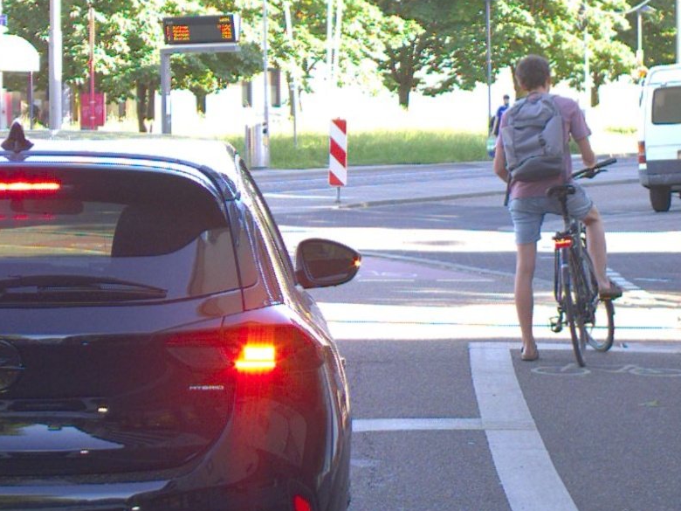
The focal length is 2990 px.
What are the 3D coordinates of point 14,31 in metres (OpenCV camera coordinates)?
(-6.82, -4.64, 62.31)

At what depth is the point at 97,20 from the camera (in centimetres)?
7571

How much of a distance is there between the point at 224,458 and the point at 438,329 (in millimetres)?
13705

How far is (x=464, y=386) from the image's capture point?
54.5 feet

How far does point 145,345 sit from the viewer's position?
6.95 metres

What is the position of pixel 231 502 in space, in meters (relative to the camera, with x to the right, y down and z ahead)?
(-0.25, 0.57, 6.92)

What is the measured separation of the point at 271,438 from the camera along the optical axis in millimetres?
7070

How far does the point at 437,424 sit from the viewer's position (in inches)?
569

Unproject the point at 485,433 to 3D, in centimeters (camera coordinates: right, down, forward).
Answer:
(68, 83, 1412)

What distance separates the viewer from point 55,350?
6.89 meters

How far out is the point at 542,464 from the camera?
12992mm

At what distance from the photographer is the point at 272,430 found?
7.03m

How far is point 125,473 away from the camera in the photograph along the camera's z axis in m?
6.97
